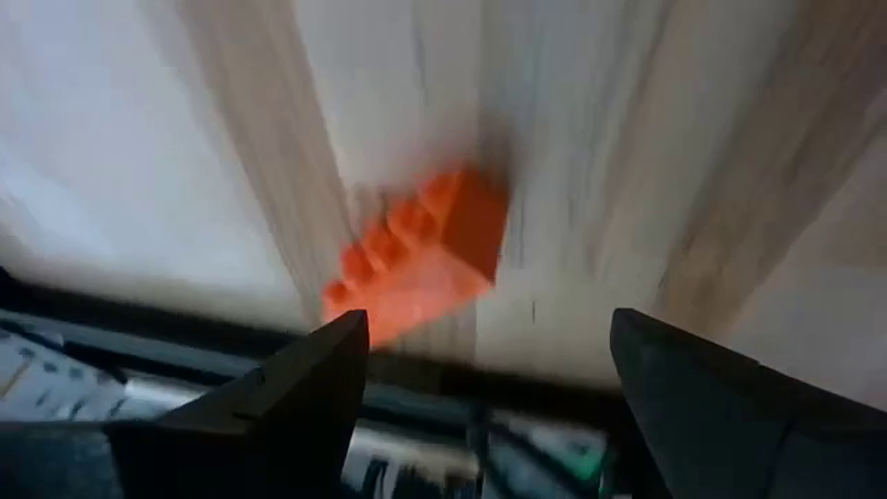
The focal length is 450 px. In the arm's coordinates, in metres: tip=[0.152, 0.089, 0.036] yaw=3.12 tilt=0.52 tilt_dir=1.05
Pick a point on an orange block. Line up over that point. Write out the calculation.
Orange block: at (423, 257)
Spot straight below the gripper: (509, 255)
Gap right in the image ≈ -0.022 m
Gap up in the image ≈ 0.003 m
Image right, in the arm's axes = (cos(yaw), sin(yaw)) = (cos(3.12), sin(3.12)) = (-1.000, 0.022)
Image up, in the arm's axes = (-sin(yaw), cos(yaw)) = (-0.022, -1.000)
Move = gap right × image right + gap up × image up = -0.022 × (-1.000, 0.022) + 0.003 × (-0.022, -1.000) = (0.022, -0.003) m
Target = tip + move = (0.152, 0.089) + (0.022, -0.003) = (0.174, 0.086) m
Distance to move = √(0.022² + (-0.003)²) = 0.022 m
Lined up before the move (within 0.02 m)? 0.022 ≥ 0.02, so no
